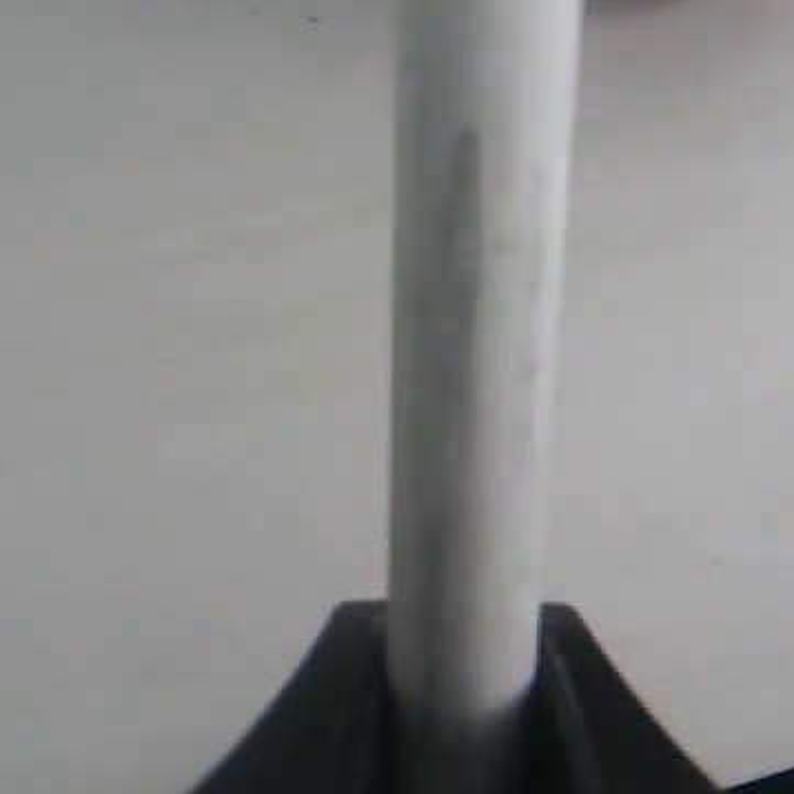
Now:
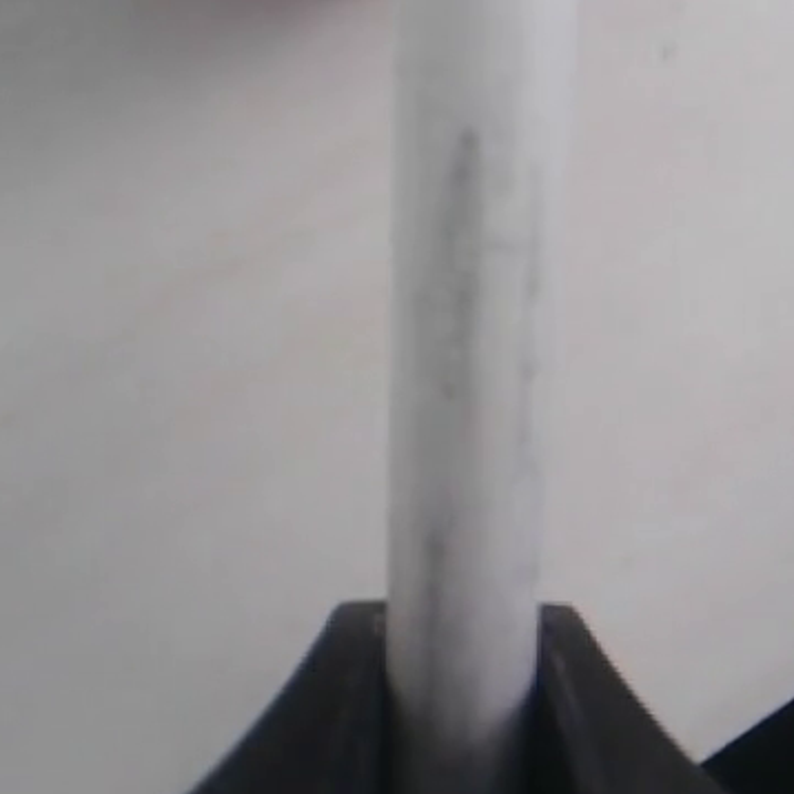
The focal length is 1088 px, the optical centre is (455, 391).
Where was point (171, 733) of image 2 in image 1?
[275, 570]
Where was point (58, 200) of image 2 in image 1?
[350, 83]
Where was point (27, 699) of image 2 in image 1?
[168, 491]
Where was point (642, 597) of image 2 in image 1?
[719, 602]
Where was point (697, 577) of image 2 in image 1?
[773, 601]
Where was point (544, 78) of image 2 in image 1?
moved
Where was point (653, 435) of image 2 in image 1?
[767, 453]
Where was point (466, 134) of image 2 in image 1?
moved
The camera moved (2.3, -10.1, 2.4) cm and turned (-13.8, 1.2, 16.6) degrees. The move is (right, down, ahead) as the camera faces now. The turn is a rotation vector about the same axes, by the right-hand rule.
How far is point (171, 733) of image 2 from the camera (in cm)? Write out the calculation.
Same point in image 1: (275, 570)
Lens distortion: small
Corrected for the turn = (275, 570) rotated by (13.8, -1.2, -16.6) degrees = (275, 357)
Disparity in y = 357 - 733 = -376 px
Pixels from centre = 357 - 391 = -34 px
Depth = (focal length * move down - pixels from centre * move ahead) / disparity = (1088 * (-10.1) - (-34) * 2.4) / (-376) = (-10988.8 - (-81.6)) / (-376) = -10907.2 / (-376) = 29.0 cm
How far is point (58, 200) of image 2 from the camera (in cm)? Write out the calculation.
Same point in image 1: (350, 83)
Lens distortion: small
Corrected for the turn = (350, 83) rotated by (13.8, -1.2, -16.6) degrees = (182, -171)
Disparity in y = -171 - 200 = -371 px
Pixels from centre = -171 - 391 = -562 px
Depth = (focal length * move down - pixels from centre * move ahead) / disparity = (1088 * (-10.1) - (-562) * 2.4) / (-371) = (-10988.8 - (-1348.8)) / (-371) = -9640 / (-371) = 26.0 cm
